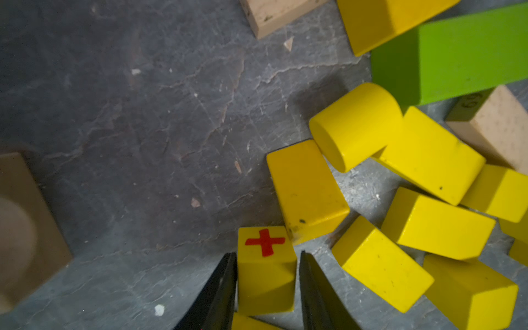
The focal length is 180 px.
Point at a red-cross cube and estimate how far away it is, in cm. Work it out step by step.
Position in the image: (265, 280)
Endpoints: (237, 271), (296, 271)
Size in pixels = 296 - 237 = 59 px
True size ≈ 2.7 cm
Distance = focal length × true size / size in pixels = 180 × 2.7 / 59 = 8.2 cm
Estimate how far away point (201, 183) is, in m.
0.101
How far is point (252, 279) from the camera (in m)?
0.086
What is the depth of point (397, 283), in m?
0.111
